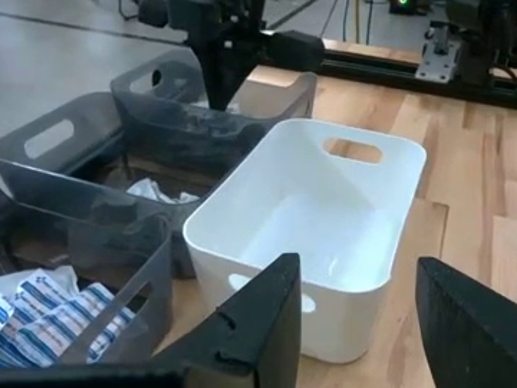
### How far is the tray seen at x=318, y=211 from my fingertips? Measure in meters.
I'd put it at 0.341 m.

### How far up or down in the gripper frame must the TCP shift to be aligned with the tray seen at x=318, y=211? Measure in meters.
It's 0.115 m down.

